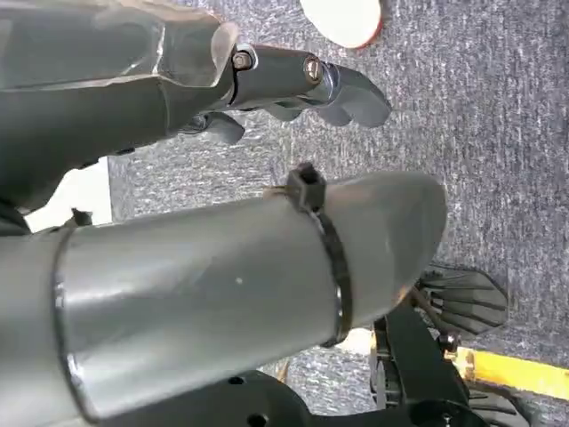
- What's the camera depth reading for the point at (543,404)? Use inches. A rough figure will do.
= 20
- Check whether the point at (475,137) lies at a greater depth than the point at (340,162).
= No.
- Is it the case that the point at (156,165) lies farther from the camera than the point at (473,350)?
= Yes.
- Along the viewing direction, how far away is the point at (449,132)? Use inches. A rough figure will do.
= 22
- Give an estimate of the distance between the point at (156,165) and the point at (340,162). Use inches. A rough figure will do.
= 21
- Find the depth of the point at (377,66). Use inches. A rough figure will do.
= 24
